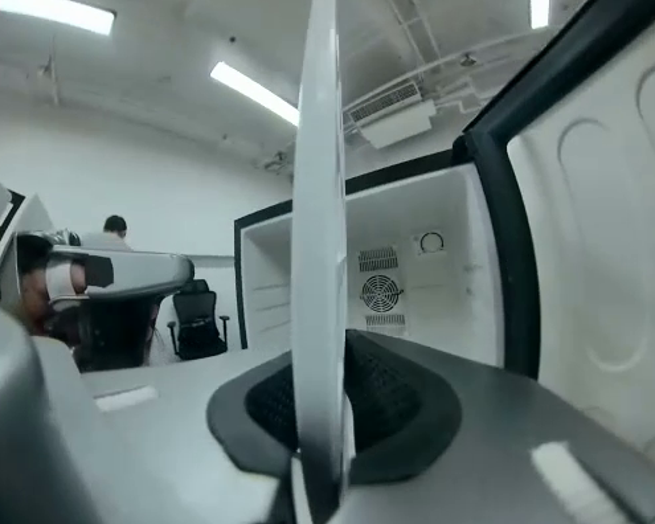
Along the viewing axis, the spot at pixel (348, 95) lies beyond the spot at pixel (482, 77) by 2.6 ft.
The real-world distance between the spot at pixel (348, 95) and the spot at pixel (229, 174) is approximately 6.7 ft.
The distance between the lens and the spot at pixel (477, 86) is 4.4 ft.
